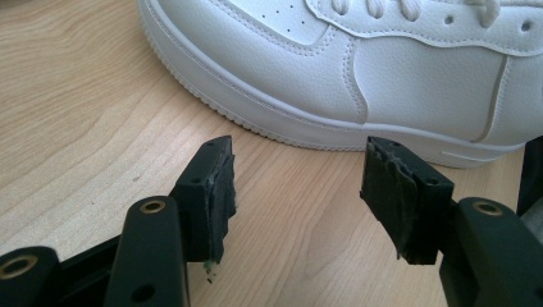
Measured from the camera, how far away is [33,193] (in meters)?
0.113

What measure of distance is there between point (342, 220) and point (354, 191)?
0.022 metres

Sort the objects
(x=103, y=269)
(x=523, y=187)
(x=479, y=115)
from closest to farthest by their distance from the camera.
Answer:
(x=103, y=269) → (x=479, y=115) → (x=523, y=187)

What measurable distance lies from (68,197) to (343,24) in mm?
142

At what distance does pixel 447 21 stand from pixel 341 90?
5.5cm

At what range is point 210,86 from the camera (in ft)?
0.463

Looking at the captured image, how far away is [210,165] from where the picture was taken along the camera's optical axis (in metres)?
0.081

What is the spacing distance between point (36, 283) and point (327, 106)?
4.91 inches

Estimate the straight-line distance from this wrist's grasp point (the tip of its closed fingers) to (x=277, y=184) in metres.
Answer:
0.047

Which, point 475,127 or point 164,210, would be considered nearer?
point 164,210

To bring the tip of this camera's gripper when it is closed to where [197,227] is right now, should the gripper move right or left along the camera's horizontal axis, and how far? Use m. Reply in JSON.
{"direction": "left", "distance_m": 0.029}

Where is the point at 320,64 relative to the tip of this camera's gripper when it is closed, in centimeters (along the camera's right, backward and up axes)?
(1.3, -1.8, 4.4)

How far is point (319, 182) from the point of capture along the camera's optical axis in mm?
166

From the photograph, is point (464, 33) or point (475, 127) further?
point (475, 127)

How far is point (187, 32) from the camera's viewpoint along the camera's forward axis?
12.7cm

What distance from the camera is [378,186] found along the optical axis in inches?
3.63

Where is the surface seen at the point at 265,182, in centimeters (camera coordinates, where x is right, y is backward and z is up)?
(-0.3, -15.3, -1.6)

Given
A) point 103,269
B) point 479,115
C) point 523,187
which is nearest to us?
point 103,269

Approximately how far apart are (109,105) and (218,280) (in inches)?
3.96

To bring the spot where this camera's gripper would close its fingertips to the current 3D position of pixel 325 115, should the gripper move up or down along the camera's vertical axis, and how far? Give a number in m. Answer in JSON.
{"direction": "up", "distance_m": 0.022}

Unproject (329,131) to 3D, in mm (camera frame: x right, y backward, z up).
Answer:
(33, -157, 13)

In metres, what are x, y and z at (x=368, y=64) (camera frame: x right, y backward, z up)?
(0.046, -0.133, 0.043)

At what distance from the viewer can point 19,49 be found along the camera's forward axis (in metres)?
0.133

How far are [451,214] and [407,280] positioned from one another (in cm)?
11.3

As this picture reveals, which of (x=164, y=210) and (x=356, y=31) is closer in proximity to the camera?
(x=164, y=210)

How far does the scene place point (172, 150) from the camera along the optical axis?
0.141m

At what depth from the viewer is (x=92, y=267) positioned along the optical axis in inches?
2.49
